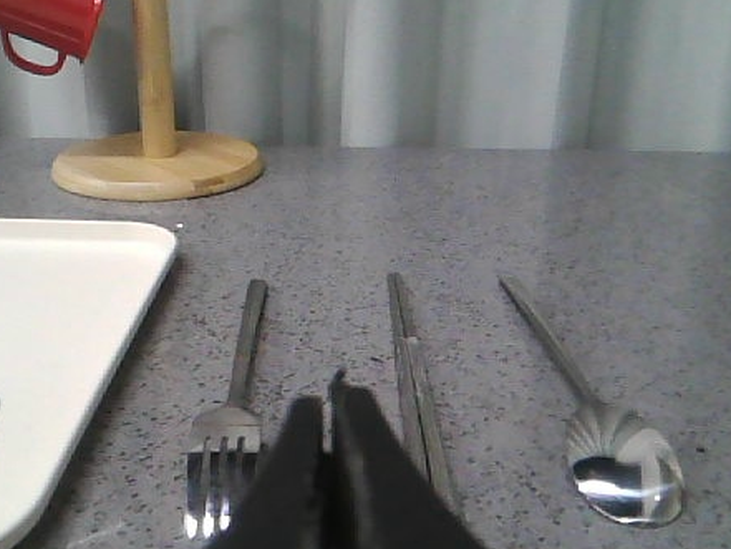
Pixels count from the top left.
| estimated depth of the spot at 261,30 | 64 centimeters |
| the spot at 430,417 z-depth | 31 centimeters |
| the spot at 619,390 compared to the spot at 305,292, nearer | the spot at 619,390 |
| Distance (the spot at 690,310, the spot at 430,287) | 12 centimeters |
